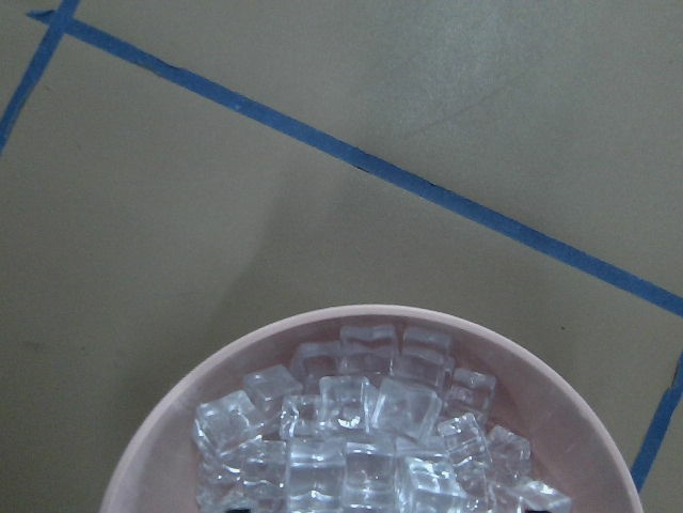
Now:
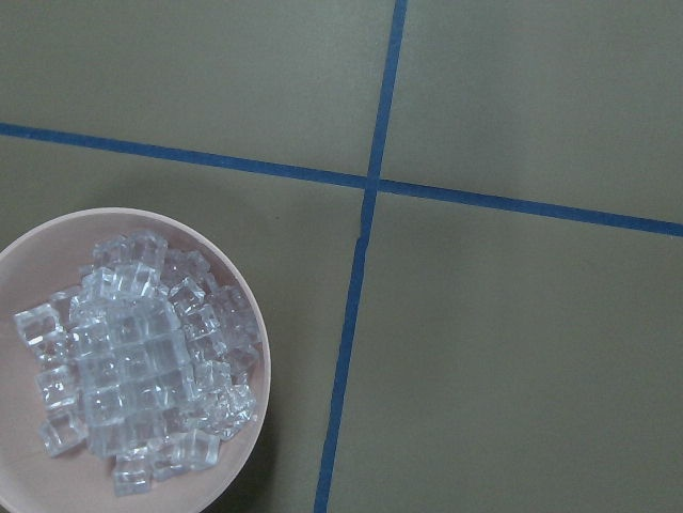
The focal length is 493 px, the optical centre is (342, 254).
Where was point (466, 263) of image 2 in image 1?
out of view
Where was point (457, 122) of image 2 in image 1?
out of view
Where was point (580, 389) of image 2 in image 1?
out of view
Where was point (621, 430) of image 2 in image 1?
out of view
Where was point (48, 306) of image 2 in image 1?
[245, 397]
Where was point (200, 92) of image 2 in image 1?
[501, 118]
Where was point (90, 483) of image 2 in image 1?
out of view
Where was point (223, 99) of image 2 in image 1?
[531, 139]
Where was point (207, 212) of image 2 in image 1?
[467, 293]
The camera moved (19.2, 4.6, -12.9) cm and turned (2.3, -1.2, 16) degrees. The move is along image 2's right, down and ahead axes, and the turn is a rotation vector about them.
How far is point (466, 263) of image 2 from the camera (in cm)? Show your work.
Match in image 1: out of view, so can't triangulate
Depth by eye ≈ 39.7 cm
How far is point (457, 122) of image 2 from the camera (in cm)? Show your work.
Match in image 1: out of view, so can't triangulate
Depth by eye ≈ 40.5 cm
